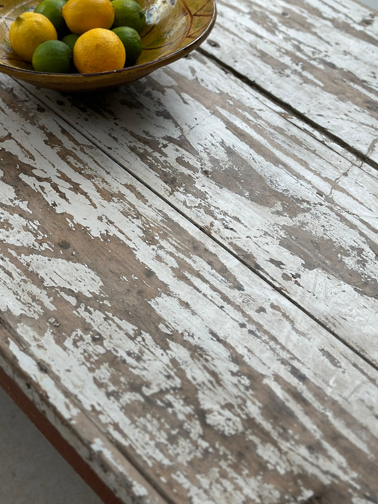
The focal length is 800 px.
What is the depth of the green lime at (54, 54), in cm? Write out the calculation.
Endpoints: (32, 56), (71, 56)
Physical size ≈ 4.7 cm
Apparent size = 71 − 32 = 39 px
Depth = focal length × physical size ÷ apparent size = 800 × 4.7 ÷ 39 = 96.4 cm
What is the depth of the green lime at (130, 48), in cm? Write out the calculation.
Endpoints: (119, 26), (133, 64)
Physical size ≈ 5.0 cm
Apparent size = √((133 − 119)² + (64 − 26)²) = 40 px
Depth = focal length × physical size ÷ apparent size = 800 × 5.0 ÷ 40 = 100.0 cm
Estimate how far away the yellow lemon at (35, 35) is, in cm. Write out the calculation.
Endpoints: (14, 51), (49, 20)
Physical size ≈ 5.8 cm
Apparent size = √((49 − 14)² + (51 − 20)²) = 47 px
Depth = focal length × physical size ÷ apparent size = 800 × 5.8 ÷ 47 = 98.7 cm
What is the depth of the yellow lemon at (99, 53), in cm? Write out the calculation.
Endpoints: (73, 51), (125, 51)
Physical size ≈ 6.2 cm
Apparent size = 125 − 73 = 52 px
Depth = focal length × physical size ÷ apparent size = 800 × 6.2 ÷ 52 = 95.4 cm
